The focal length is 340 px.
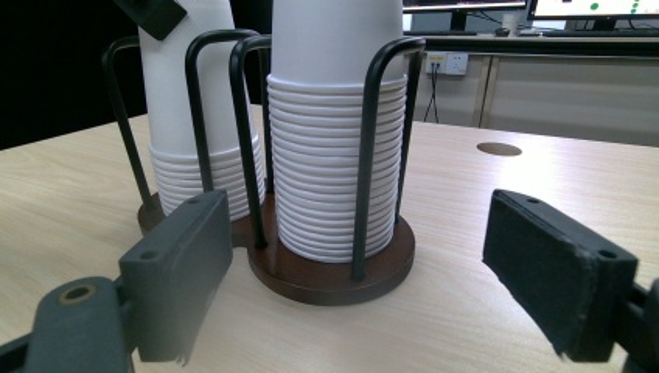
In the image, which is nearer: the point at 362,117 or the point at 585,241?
the point at 585,241

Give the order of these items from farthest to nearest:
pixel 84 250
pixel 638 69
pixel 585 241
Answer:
pixel 638 69, pixel 84 250, pixel 585 241

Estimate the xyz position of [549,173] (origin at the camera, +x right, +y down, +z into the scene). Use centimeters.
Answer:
(21.9, -1.2, 33.4)

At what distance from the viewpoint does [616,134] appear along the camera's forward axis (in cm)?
133.2

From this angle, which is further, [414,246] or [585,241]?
[414,246]

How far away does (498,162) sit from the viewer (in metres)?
0.359

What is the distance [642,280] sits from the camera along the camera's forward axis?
0.194m

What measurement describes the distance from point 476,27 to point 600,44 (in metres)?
0.889

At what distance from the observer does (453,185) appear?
311 millimetres

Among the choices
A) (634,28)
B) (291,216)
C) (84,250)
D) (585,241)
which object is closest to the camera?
(585,241)

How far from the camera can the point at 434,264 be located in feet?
0.683

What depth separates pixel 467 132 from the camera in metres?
0.454

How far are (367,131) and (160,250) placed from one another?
0.319 ft

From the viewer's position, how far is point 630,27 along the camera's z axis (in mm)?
1435

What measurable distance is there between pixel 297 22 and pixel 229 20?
7.9cm

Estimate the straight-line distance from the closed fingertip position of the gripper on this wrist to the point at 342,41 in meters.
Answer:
0.077

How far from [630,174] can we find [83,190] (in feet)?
1.714

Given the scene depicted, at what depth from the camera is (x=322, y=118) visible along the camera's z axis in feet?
0.513

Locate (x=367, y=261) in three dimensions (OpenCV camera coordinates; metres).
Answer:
(0.022, 0.043, 0.193)

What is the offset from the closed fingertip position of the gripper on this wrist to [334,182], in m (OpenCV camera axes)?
(-0.006, -0.008, 0.058)

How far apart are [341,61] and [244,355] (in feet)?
0.456

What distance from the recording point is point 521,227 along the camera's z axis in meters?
0.070

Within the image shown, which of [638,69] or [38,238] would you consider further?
[638,69]

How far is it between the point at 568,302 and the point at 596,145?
456mm

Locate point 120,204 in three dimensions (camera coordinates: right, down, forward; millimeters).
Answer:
(-176, 16, 284)

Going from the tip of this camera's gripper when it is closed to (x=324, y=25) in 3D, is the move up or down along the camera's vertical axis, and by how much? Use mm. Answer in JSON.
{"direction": "up", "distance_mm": 75}

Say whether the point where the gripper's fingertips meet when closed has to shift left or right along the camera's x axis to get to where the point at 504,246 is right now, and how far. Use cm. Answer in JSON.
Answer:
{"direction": "right", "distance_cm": 3.1}
